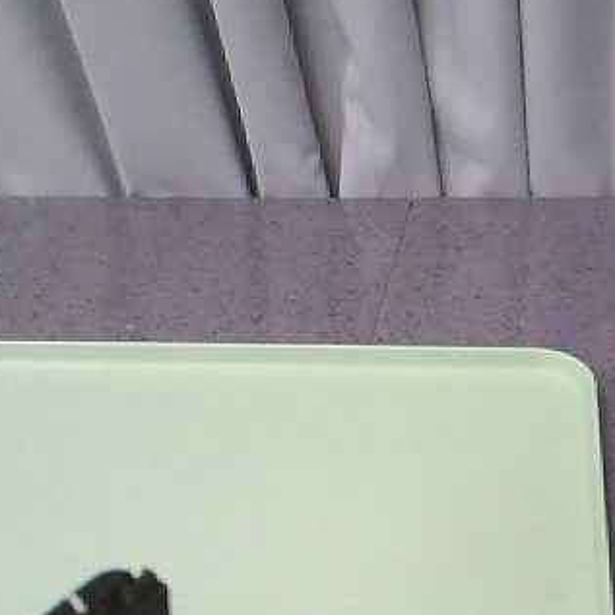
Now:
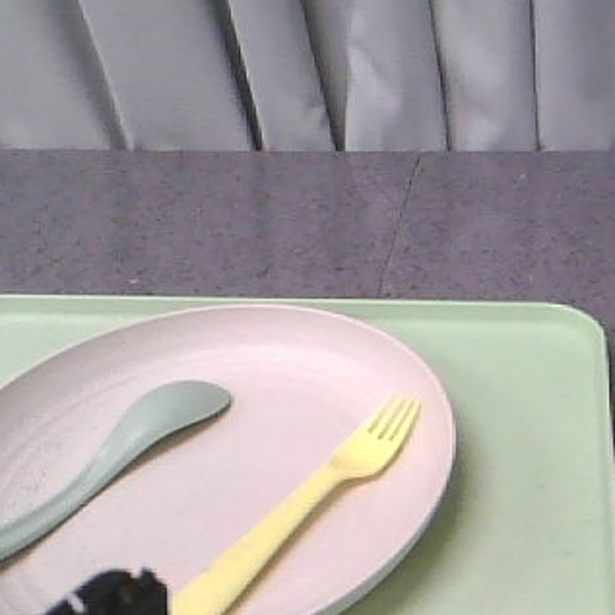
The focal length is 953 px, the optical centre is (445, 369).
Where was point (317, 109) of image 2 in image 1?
[312, 157]
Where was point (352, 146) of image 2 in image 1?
[346, 193]
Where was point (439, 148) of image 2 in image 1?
[432, 194]
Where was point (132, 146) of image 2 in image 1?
[130, 193]
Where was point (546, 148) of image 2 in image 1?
[537, 195]
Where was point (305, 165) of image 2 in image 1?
[300, 212]
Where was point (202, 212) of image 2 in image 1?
[198, 258]
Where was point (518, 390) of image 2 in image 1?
[510, 435]
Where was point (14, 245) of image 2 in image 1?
[11, 291]
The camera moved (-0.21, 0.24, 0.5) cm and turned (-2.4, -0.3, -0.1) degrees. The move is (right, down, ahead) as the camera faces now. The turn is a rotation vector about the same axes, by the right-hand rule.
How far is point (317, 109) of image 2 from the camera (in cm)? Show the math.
Same point in image 1: (312, 157)
Lens distortion: small
With the camera's turn undone = (312, 157) rotated by (2.4, 0.3, 0.1) degrees = (316, 115)
Shift in y = 115 - 109 = 6 px, too small to triangulate
Depth by eye ~ 73.9 cm
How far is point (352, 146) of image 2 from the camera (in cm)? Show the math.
Same point in image 1: (346, 193)
Lens distortion: small
With the camera's turn undone = (346, 193) rotated by (2.4, 0.3, 0.1) degrees = (351, 151)
Shift in y = 151 - 146 = 5 px, too small to triangulate
Depth by eye ~ 75.2 cm
